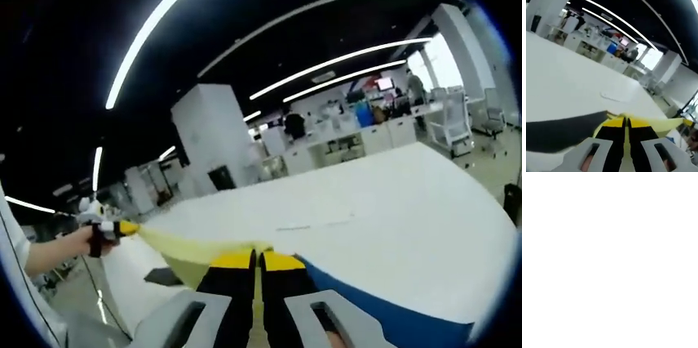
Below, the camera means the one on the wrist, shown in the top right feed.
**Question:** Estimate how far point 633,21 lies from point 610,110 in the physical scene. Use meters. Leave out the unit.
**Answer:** 4.95

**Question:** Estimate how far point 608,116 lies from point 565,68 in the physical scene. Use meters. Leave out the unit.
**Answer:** 0.43

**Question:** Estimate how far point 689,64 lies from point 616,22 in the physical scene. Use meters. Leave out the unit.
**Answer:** 5.77

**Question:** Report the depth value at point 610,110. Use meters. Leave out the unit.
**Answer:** 0.48

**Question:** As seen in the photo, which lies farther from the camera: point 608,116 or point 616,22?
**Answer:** point 616,22

